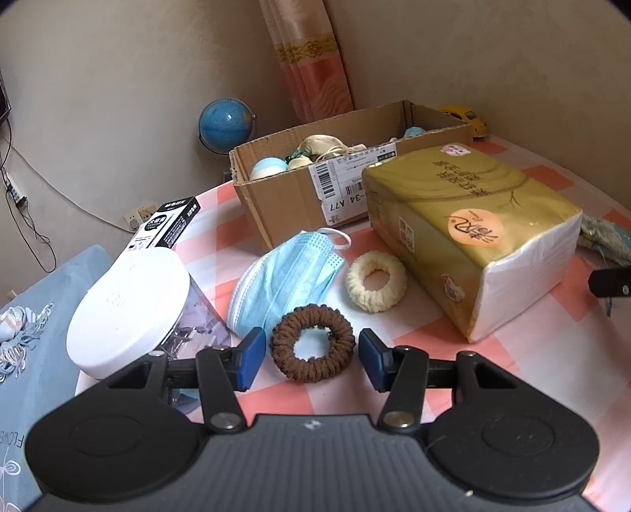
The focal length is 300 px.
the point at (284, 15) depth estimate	0.567 m
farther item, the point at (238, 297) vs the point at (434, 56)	the point at (434, 56)
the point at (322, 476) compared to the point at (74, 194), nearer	the point at (322, 476)
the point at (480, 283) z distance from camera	0.114 m
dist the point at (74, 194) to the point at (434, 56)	1.422 m
